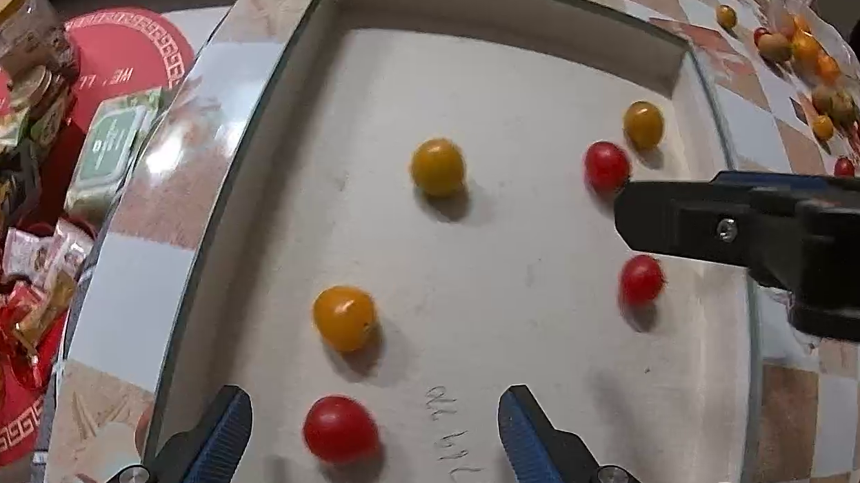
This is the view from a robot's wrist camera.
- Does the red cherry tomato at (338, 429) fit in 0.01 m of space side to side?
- No
